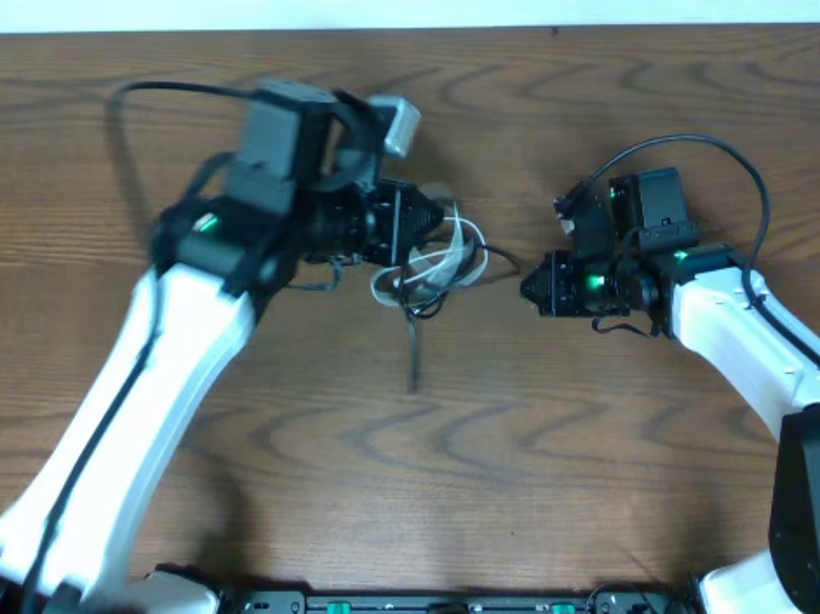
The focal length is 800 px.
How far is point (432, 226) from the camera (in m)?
0.699
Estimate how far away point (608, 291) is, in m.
0.750
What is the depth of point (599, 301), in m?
0.765
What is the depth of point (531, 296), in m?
0.863
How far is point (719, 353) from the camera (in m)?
0.577
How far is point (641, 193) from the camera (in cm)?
68.6
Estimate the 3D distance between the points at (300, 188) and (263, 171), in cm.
5.8
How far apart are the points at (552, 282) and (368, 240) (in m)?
0.234
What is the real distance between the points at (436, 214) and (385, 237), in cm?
9.3
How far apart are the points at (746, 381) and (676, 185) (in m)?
0.210
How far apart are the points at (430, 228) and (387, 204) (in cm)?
9.0
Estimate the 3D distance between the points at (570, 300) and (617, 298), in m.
0.054
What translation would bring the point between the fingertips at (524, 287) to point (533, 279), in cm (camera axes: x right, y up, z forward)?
0.5, 0.9, -2.5
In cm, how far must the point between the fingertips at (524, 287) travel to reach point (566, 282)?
10.4
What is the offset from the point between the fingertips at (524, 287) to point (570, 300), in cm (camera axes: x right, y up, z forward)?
2.7, -1.5, -10.0
